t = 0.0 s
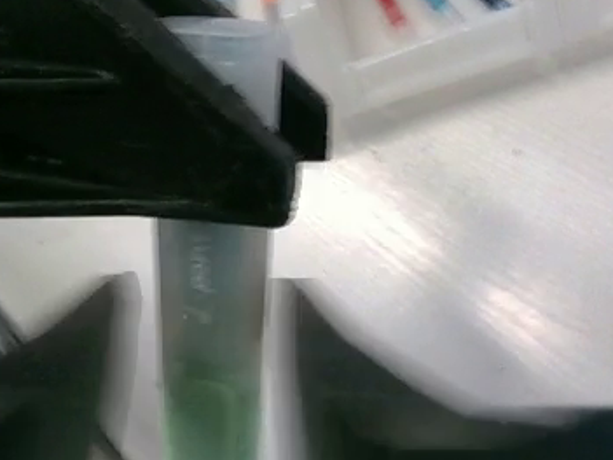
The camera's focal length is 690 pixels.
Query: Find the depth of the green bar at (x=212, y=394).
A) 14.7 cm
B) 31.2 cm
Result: A
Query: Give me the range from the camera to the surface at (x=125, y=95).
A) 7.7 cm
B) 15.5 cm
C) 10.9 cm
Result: C
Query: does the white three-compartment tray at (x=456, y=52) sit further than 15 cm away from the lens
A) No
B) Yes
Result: B
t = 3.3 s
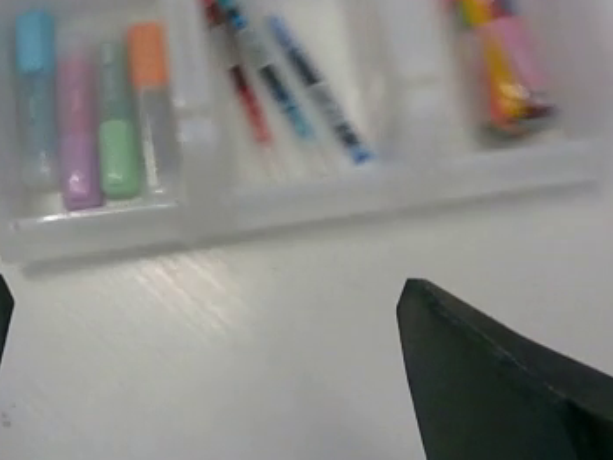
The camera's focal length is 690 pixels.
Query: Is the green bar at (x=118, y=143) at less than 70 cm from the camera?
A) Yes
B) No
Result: A
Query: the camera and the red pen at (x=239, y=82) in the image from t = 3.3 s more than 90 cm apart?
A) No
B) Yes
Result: A
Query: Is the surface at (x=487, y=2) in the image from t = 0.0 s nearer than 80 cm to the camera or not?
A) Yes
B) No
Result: A
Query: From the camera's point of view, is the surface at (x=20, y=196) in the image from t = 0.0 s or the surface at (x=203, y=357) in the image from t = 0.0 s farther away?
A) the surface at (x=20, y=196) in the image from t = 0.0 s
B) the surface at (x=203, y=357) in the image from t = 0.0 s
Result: B
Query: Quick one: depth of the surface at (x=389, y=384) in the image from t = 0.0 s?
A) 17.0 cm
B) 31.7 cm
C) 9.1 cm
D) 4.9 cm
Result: C
